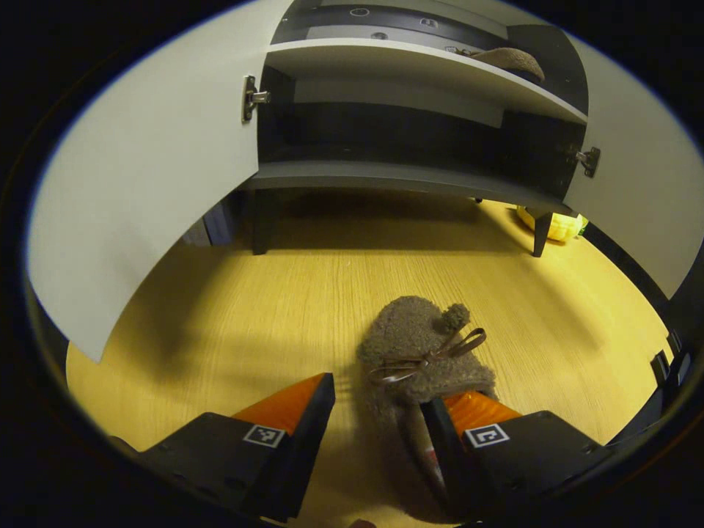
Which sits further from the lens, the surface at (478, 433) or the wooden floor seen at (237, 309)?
That's the wooden floor seen at (237, 309).
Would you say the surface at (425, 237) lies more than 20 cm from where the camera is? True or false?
True
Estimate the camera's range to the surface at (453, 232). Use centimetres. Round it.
Its depth is about 38 cm.
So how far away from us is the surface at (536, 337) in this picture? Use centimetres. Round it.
It's about 20 cm away.
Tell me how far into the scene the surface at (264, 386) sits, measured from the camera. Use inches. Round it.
About 7 in.
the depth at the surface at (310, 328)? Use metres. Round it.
Looks like 0.22 m.
